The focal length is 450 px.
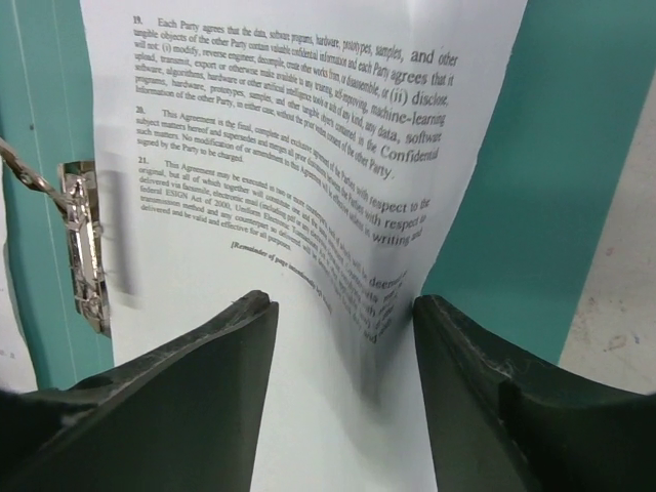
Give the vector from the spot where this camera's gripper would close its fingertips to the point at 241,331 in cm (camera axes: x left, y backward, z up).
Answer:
(2.6, 4.1, -0.3)

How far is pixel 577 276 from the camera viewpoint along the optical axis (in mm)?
166

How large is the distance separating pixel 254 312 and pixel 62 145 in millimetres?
155

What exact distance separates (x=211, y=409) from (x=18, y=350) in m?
0.25

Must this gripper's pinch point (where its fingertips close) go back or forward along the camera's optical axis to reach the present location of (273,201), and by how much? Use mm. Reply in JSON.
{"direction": "forward", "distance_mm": 40}

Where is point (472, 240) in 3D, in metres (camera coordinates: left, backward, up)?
(-0.057, -0.174, 0.002)

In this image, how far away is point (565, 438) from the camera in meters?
0.05

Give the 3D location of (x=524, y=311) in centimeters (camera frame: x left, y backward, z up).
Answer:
(-8.0, -17.8, -2.7)

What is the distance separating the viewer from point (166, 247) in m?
0.22

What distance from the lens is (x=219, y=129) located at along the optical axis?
0.621ft

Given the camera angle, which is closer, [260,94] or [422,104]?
[422,104]

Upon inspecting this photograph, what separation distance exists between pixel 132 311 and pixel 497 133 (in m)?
0.20

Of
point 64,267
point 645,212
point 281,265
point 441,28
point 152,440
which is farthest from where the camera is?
point 64,267

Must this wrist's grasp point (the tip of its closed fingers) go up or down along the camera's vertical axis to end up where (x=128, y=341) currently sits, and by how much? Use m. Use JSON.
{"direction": "down", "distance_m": 0.034}

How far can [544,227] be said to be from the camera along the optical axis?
0.538 ft

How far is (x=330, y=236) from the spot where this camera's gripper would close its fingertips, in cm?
3.0

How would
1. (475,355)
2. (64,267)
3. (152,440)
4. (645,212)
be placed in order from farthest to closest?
(64,267) → (645,212) → (475,355) → (152,440)

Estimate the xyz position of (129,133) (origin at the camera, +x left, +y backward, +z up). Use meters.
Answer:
(0.088, -0.202, 0.050)

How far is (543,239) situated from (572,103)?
50mm

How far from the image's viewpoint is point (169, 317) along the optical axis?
0.23 m

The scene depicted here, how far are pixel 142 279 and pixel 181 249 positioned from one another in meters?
0.03

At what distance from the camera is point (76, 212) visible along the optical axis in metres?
0.21

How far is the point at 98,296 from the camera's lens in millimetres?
238

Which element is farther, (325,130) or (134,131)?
(134,131)

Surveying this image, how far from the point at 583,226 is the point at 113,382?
0.520 ft

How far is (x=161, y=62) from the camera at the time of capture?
186 mm

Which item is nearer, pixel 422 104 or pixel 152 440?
pixel 152 440
